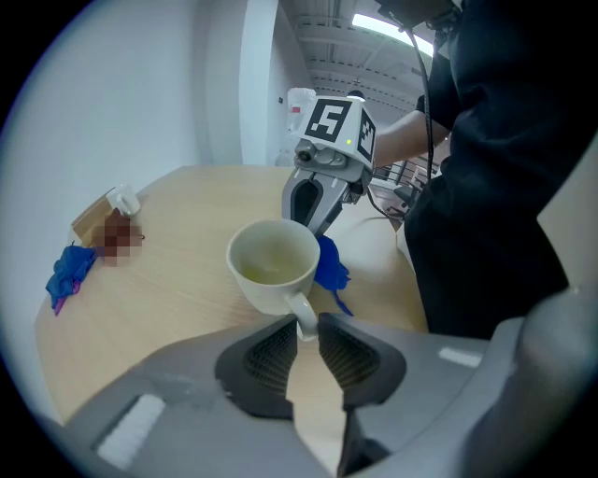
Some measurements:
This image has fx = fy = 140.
the spot at pixel (212, 277) distance from lens = 19 centimeters.
the spot at pixel (203, 245) distance from lens = 23 centimeters.
the spot at pixel (416, 238) distance from lens = 22 centimeters.
the spot at pixel (404, 227) distance from lens = 27 centimeters.
the spot at pixel (249, 129) distance from lens = 83 centimeters.
the spot at pixel (287, 172) distance from lens = 52 centimeters.
the spot at pixel (345, 237) camera distance = 28 centimeters.
Euclidean the spot at pixel (249, 129)–the spot at pixel (203, 245) = 103 centimeters.
